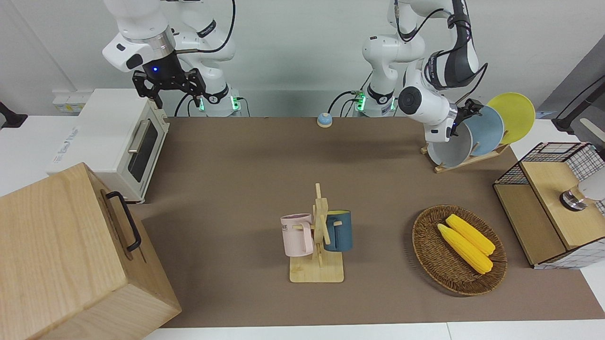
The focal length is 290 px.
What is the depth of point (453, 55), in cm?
70.7
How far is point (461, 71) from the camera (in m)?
0.701
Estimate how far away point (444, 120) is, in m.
0.816
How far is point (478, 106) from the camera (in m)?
0.888
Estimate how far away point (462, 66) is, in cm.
69.6
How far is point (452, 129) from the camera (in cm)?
93.5
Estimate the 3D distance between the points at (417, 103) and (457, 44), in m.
0.168
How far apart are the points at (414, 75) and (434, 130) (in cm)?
17.7
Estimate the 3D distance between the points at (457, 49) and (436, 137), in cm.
24.7
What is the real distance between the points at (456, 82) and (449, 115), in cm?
11.6
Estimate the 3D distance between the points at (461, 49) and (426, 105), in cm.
14.8
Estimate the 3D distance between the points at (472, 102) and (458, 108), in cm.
5.7
